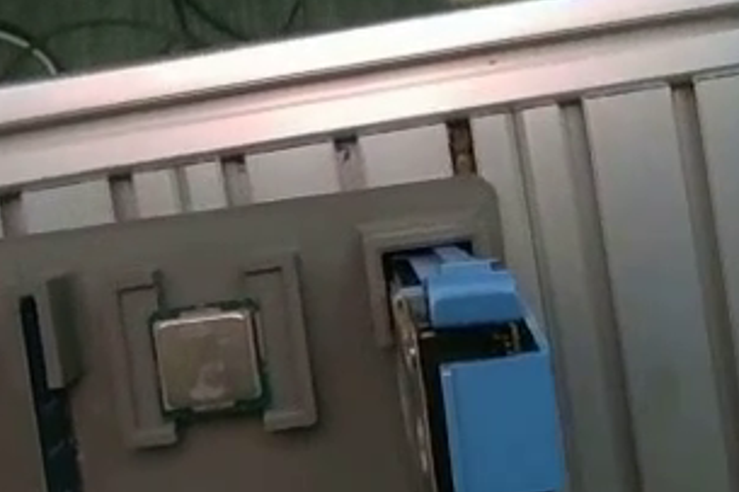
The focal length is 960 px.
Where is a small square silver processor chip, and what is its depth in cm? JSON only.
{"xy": [204, 345], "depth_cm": 31.7}
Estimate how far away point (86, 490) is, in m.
0.33
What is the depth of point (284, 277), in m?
0.32
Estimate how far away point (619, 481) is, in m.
0.34
